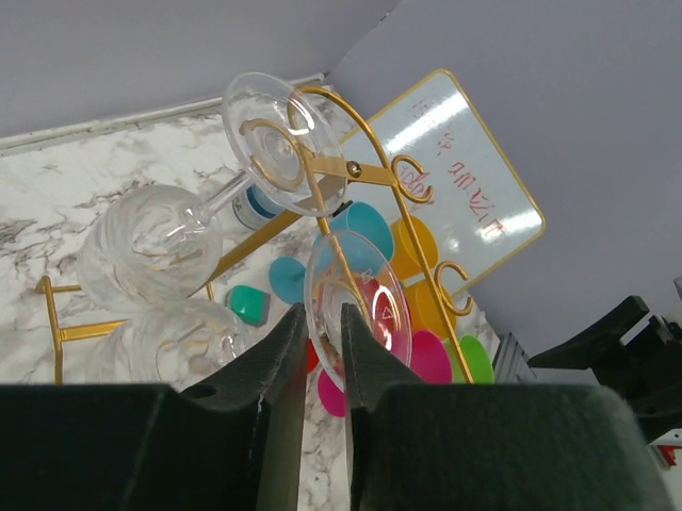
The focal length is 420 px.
Operator: Work out how far the spot at (167, 68) is from the camera's viewpoint. (Unit: inches)
Robot: 19.9 inches
Operator: What is the distance between the camera and the small teal cap at pixel (248, 302), in inches?
Robot: 20.6 inches
Operator: dist the small teal cap at pixel (248, 302) to the spot at (93, 457), in inches?
Robot: 19.9 inches
Operator: Tell me how far it is between the spot at (190, 168) and the spot at (291, 37). (Unit: inches)
Robot: 10.7 inches
